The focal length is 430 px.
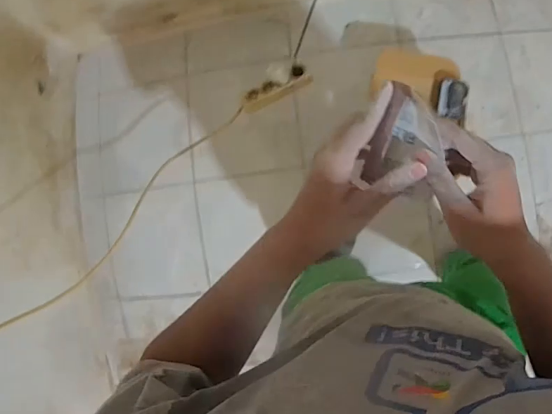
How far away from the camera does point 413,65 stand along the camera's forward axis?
1.085m

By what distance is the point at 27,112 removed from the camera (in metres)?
1.308

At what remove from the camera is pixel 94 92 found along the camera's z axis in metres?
1.533

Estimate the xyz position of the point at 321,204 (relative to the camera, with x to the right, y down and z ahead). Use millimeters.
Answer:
(40, -2, 381)

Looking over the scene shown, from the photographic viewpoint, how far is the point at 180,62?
1.462 metres

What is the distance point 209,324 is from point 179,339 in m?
0.040

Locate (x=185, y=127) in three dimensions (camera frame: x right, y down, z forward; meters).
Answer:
(-0.324, -0.272, 1.486)

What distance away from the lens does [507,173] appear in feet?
1.073

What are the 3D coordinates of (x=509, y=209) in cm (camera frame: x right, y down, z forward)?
(19.5, 0.6, 32.7)

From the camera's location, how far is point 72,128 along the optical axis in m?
1.522

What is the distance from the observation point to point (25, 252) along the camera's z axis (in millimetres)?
1169

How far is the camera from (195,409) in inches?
10.78

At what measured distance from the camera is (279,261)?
40.4 cm
